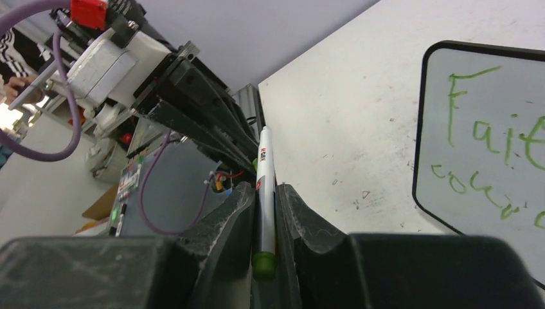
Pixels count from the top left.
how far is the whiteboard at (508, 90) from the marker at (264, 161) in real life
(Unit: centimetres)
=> 19.1 centimetres
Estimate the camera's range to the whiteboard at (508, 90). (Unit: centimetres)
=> 20.5 centimetres
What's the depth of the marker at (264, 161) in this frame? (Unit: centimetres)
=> 16.9 centimetres
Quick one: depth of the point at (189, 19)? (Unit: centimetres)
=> 67.4 centimetres
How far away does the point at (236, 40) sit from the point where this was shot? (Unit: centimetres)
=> 72.5 centimetres
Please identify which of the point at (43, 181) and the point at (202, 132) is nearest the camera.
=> the point at (202, 132)
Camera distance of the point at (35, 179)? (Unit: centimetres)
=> 219.3 centimetres
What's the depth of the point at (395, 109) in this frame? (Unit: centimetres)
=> 48.3 centimetres
